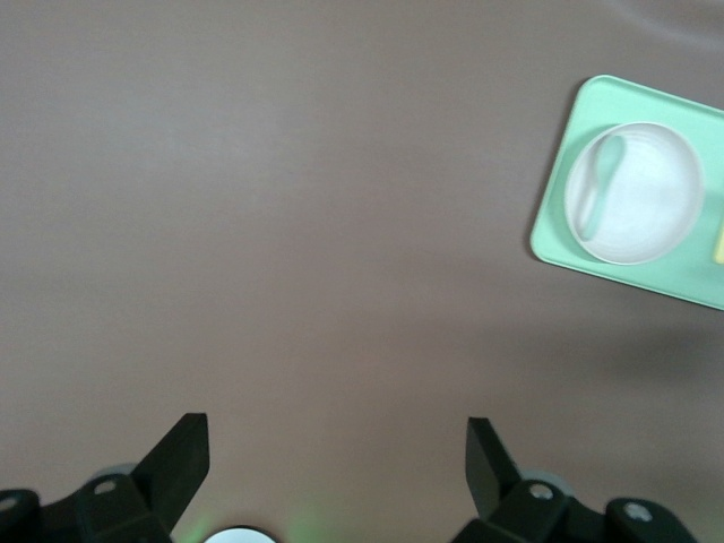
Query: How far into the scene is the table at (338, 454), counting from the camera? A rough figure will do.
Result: ~26 inches
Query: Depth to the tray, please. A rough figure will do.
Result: ~25 inches
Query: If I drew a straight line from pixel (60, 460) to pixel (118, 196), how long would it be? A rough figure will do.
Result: ~16 inches
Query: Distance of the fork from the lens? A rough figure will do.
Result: not in this picture
